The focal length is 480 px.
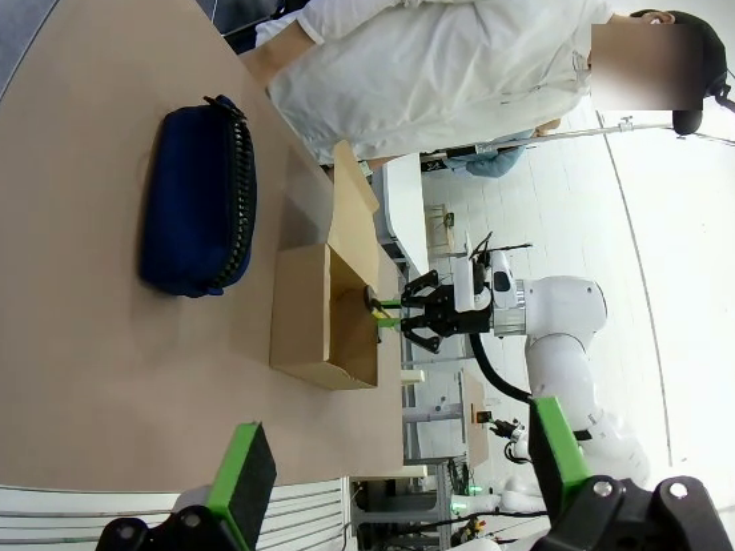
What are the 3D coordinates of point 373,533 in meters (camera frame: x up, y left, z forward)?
(-1.514, -0.022, 2.567)

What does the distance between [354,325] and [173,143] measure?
1.708 feet

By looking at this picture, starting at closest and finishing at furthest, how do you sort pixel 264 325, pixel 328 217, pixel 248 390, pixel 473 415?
pixel 248 390
pixel 264 325
pixel 328 217
pixel 473 415

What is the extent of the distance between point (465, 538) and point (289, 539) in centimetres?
202.7

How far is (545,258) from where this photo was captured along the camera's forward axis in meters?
4.27

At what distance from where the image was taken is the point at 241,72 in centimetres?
67.8

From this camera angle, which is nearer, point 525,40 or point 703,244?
point 525,40

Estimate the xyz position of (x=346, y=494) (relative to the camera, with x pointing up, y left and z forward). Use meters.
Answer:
(-0.567, 0.058, 1.166)

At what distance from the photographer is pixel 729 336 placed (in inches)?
133.88

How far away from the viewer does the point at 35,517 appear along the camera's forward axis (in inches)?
14.71

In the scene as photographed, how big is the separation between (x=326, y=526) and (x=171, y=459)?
0.71 meters

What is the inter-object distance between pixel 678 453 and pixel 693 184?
2528 mm

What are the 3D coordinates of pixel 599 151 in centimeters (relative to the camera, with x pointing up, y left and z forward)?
(125.9, -231.2, 433.9)

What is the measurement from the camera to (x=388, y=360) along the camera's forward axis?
4.045 feet

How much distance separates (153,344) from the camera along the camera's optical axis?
1.481ft

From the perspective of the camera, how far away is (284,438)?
67.8cm

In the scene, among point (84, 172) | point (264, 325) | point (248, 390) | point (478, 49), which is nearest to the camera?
point (84, 172)

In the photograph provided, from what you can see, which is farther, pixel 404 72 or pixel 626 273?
pixel 626 273

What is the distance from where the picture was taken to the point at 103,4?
394 millimetres

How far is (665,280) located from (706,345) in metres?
0.71

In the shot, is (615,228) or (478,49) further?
(615,228)

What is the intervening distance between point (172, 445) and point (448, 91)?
71.2 centimetres

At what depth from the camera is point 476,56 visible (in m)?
0.76
